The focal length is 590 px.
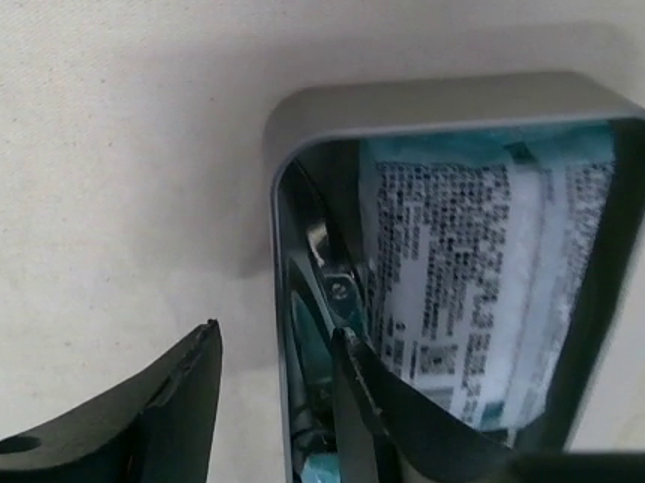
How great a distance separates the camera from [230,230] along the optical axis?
0.512 ft

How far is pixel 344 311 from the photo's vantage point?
14.8cm

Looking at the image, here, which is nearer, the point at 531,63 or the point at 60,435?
the point at 60,435

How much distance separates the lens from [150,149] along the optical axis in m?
0.141

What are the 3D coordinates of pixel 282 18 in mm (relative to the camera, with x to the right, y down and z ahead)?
(-9, -48, 130)

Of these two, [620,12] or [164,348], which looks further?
[164,348]

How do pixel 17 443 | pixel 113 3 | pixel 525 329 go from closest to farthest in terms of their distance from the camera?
pixel 17 443 < pixel 113 3 < pixel 525 329

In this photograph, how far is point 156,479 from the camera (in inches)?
3.13

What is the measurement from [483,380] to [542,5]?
0.297 ft

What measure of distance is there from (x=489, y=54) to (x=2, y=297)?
142 mm

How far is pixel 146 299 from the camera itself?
0.165m

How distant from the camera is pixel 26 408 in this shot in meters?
0.181

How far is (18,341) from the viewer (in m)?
0.167

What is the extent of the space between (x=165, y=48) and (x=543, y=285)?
0.335 feet

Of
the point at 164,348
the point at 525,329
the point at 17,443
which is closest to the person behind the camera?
the point at 17,443

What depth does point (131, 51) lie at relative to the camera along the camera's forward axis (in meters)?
0.129

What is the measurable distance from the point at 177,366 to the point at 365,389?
0.036 metres

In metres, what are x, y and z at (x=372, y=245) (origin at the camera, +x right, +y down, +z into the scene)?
(0.012, 0.001, 0.139)

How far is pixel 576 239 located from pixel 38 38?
12.7 cm

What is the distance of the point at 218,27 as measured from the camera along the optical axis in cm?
12.9

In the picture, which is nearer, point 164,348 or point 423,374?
point 423,374

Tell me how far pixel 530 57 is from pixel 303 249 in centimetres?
7.0

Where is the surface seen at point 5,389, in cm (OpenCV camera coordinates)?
(-9.9, 4.6, 17.6)
